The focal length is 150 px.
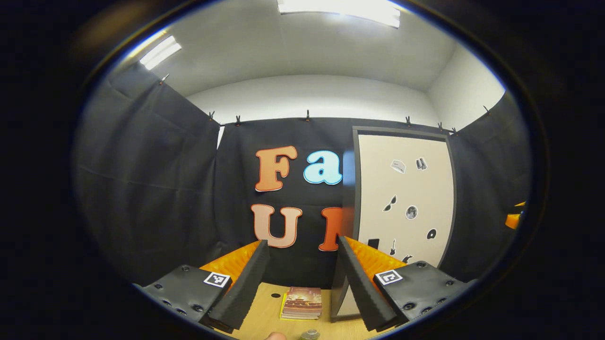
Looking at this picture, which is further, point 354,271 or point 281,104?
point 281,104

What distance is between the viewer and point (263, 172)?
990 mm

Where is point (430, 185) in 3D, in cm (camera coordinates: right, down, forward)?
(39.2, 4.7, 33.3)

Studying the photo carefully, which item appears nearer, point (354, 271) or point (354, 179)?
point (354, 271)

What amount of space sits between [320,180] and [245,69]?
2.285 m

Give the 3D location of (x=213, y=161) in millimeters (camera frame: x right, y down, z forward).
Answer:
(-654, -84, 984)

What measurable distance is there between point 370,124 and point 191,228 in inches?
56.95

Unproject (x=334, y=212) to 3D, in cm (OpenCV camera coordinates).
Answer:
(18.7, 26.6, 82.2)

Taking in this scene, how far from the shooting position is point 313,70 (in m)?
1.760

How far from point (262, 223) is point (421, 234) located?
0.870m

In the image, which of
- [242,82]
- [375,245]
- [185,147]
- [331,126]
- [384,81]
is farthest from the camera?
[242,82]

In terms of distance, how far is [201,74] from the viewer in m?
1.633

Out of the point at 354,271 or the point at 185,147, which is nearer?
the point at 354,271

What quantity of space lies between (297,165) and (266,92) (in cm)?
153.5

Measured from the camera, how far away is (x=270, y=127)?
109.5cm

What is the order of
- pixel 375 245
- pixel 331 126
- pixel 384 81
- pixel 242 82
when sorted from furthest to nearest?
1. pixel 242 82
2. pixel 384 81
3. pixel 331 126
4. pixel 375 245

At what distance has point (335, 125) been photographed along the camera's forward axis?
3.376ft

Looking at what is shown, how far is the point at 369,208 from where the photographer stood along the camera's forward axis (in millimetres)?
364

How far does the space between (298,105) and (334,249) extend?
1.700 meters

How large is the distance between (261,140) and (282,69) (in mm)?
1650

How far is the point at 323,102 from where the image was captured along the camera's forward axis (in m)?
1.627

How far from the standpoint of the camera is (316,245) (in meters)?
0.800

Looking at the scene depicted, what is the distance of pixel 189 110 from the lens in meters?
0.684
